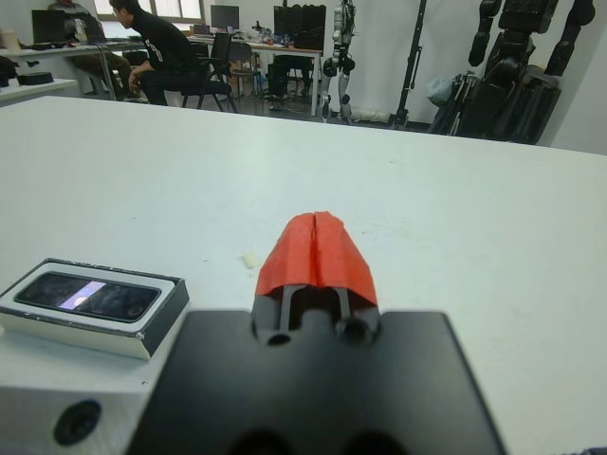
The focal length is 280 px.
Q: What depth would a depth sensor at the camera report for the spot at (82, 251)?
[A] 14.3 cm [B] 24.2 cm [C] 8.5 cm
A: B
Q: How much farther from the viewer is the spot at (61, 69) than the spot at (591, 253)?
[A] 114.9 cm [B] 185.0 cm
A: B
Q: Distance between the spot at (399, 230) and the spot at (591, 253) please
[A] 6.9 cm [B] 11.5 cm [C] 19.4 cm
A: C
Q: What depth does the camera see the spot at (13, 175) at?
[A] 35.3 cm [B] 49.9 cm [C] 17.7 cm [D] 25.0 cm
A: A
Q: The spot at (61, 69) is how far from the spot at (564, 359)?
[A] 322.2 cm [B] 177.7 cm
A: A
